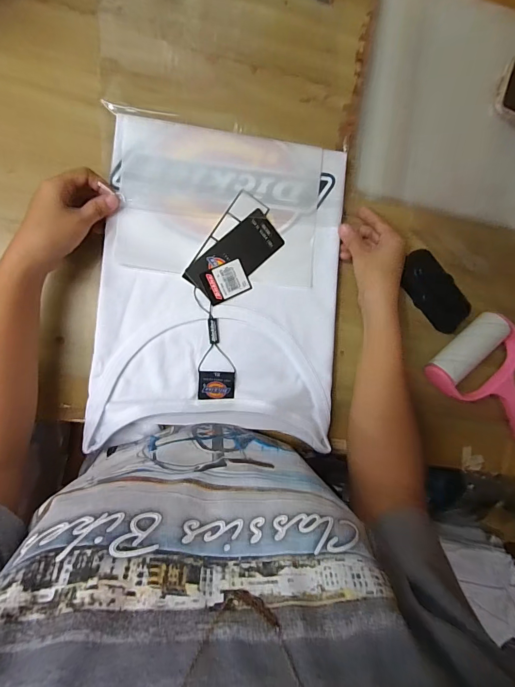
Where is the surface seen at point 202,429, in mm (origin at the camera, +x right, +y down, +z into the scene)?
(-53, 83, 355)

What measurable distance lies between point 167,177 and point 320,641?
408 mm

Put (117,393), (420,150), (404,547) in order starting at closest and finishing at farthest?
(404,547) → (117,393) → (420,150)

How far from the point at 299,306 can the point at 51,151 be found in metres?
0.311

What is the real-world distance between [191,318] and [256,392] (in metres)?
0.109

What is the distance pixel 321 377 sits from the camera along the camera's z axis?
41.9cm

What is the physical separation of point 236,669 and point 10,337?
29.5 cm

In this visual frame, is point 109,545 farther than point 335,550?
No

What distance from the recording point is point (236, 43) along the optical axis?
0.421 m

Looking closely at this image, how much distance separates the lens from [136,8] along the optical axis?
40.1 cm

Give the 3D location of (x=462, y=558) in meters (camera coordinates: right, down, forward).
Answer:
(0.399, 0.418, 0.714)

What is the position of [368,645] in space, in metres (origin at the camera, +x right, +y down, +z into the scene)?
(0.057, 0.155, 0.188)

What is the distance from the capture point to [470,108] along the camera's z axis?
465 mm

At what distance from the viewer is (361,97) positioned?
451 millimetres

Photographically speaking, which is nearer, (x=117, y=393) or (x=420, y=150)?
(x=117, y=393)

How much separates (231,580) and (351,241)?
1.120 feet

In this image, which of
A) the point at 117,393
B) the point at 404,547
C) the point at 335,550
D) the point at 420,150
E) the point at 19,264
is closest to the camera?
the point at 335,550

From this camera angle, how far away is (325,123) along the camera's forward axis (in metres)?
0.444

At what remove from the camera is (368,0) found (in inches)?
17.74

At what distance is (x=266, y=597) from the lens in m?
0.202

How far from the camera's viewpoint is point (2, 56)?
38.4 centimetres

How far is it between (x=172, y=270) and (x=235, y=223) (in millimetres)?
86
